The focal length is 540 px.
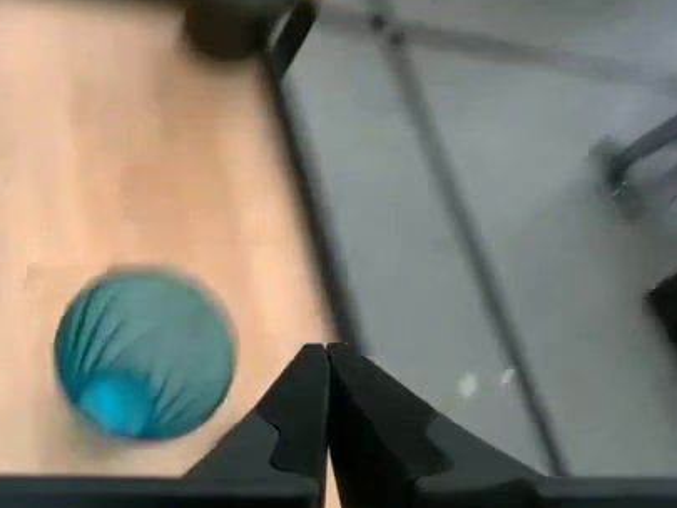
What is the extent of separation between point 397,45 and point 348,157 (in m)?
0.685

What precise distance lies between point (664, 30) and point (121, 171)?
12.758 feet

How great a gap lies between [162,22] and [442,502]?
1.983 ft

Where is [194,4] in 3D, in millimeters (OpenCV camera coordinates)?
(-137, -237, 508)

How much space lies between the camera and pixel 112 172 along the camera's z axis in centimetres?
45.6

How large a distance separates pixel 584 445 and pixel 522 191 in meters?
0.930

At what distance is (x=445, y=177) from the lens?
2.001 meters

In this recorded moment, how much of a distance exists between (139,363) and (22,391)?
0.164m

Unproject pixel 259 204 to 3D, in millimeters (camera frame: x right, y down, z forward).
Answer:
(-76, -47, 517)

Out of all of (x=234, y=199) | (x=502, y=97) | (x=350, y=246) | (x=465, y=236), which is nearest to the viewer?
(x=234, y=199)

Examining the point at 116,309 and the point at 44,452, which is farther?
the point at 44,452

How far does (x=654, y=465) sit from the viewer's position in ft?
6.014

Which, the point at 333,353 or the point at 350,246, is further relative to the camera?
the point at 350,246

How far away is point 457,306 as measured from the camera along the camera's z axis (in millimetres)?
1748

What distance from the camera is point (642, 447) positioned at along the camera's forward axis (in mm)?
1846

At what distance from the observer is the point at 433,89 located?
2.207 metres

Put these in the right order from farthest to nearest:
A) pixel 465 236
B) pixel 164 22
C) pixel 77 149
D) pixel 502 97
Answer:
pixel 502 97 > pixel 465 236 > pixel 164 22 > pixel 77 149

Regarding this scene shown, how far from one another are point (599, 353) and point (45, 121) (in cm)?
193.6

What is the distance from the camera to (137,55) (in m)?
0.524

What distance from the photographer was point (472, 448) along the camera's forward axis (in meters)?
0.066

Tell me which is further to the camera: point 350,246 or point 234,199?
point 350,246

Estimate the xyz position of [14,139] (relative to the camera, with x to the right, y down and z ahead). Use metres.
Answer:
(-0.270, -0.096, 0.424)

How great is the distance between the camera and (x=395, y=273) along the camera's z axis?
1.693m
